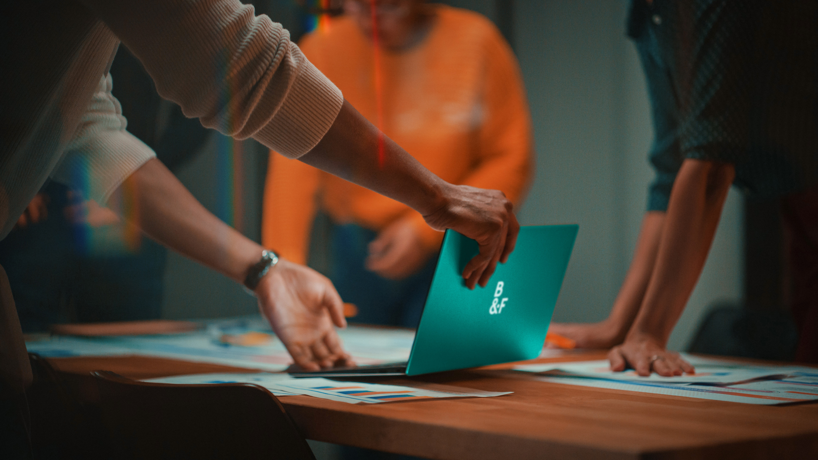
From point (809, 23) to the open laptop at (483, 308) it is 2.6 ft.
In this image, the depth of point (736, 56) is roughly 4.5 ft.
The distance from the camera to the open laptop at (483, 308) is 3.8 ft.
The range from the camera to point (302, 108) is 3.3 ft.
The distance from point (736, 56) to point (710, 105) is 0.3 ft.
